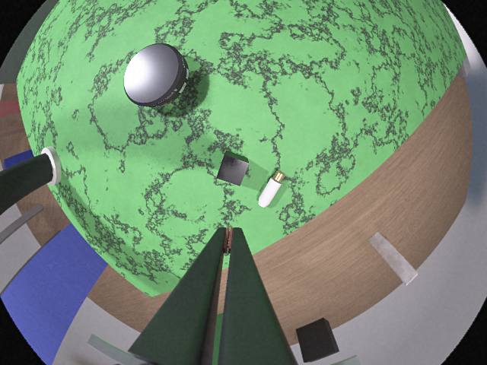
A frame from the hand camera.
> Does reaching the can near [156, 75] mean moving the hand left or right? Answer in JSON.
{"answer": "left"}
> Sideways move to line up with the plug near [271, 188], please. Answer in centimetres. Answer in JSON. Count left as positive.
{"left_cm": -4.7}
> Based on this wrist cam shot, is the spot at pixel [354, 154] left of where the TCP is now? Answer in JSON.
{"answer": false}
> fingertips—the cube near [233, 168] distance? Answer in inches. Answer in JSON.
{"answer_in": 3.6}
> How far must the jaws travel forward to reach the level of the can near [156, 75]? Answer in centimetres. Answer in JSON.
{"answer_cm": 7.6}
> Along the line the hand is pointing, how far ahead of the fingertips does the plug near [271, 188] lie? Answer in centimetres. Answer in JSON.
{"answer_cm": 10.5}
